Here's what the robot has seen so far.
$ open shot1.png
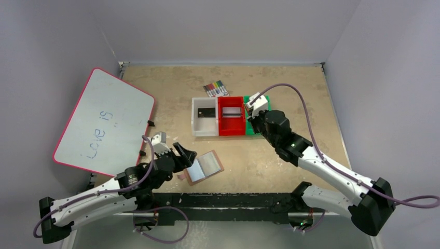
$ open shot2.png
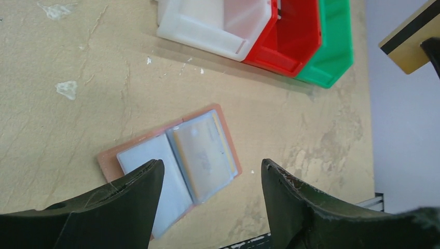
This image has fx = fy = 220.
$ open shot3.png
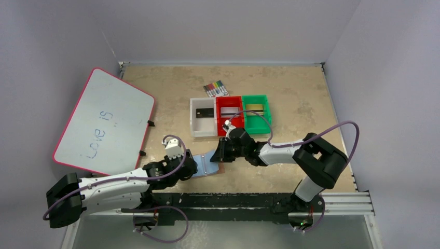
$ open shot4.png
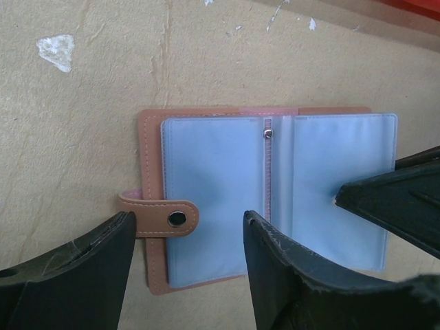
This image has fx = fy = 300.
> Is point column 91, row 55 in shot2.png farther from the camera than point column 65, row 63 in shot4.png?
Yes.
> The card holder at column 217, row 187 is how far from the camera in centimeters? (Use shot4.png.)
Approx. 16.6 cm.
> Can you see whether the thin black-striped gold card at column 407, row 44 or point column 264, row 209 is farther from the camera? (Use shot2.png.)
Point column 264, row 209.
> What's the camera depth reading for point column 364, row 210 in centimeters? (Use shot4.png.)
Approx. 16.2 cm.
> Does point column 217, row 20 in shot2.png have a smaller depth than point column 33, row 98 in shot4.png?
No.
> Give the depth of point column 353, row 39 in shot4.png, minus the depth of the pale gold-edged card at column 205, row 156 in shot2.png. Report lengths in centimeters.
-6.3 cm.
